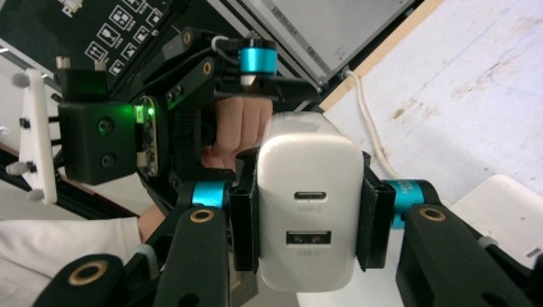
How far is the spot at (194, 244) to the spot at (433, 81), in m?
0.372 m
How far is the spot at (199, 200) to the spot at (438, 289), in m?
0.064 m
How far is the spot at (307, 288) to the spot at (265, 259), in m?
0.018 m
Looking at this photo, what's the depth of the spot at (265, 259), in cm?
9.1 cm
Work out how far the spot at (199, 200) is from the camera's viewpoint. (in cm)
8.5 cm
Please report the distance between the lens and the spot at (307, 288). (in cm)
9.4 cm
